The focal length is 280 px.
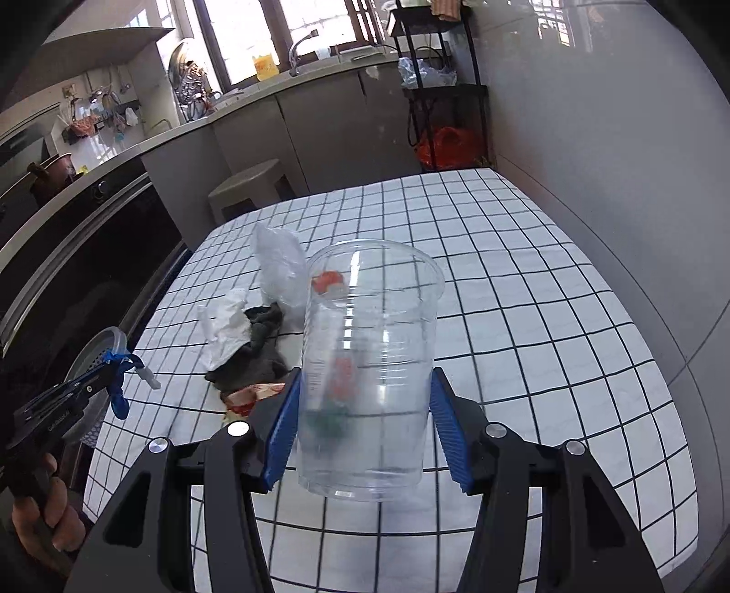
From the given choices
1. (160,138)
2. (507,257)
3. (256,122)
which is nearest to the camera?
(507,257)

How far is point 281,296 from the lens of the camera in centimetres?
27.2

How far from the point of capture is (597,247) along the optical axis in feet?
1.149

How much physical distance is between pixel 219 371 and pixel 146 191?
0.823 metres

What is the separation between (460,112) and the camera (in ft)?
2.747

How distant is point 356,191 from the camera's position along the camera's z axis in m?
0.526

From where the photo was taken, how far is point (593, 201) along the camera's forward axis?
0.331 m

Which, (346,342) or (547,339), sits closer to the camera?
(346,342)

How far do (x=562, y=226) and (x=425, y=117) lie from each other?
0.514m

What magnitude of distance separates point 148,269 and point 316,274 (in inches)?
34.09

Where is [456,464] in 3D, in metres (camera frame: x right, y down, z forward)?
(0.027, 0.046, 0.072)

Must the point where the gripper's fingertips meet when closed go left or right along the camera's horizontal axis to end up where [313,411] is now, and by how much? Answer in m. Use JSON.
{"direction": "left", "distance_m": 0.022}

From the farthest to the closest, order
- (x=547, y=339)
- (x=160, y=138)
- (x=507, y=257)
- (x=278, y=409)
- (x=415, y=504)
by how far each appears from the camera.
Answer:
(x=160, y=138) → (x=507, y=257) → (x=547, y=339) → (x=415, y=504) → (x=278, y=409)

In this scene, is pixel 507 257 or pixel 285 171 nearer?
pixel 507 257

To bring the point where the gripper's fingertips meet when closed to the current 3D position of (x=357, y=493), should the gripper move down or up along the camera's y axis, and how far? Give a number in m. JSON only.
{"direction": "down", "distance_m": 0.032}

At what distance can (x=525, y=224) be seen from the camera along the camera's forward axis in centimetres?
33.6

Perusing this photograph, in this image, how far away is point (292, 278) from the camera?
252 mm

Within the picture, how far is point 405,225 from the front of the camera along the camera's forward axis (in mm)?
398

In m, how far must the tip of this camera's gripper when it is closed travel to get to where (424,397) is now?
0.030

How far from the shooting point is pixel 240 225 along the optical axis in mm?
565

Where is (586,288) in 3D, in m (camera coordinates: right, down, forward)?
(0.238, -0.025, 0.234)

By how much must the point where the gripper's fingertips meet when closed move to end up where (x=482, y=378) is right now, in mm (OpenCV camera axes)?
(92, 17, 78)

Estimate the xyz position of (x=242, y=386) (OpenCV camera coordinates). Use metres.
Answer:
(-0.113, 0.068, 0.231)

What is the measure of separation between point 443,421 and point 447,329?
16.8 cm

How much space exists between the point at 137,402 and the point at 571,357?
0.501 m

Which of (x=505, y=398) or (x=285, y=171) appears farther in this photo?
(x=285, y=171)

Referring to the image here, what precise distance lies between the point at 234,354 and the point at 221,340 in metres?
0.020
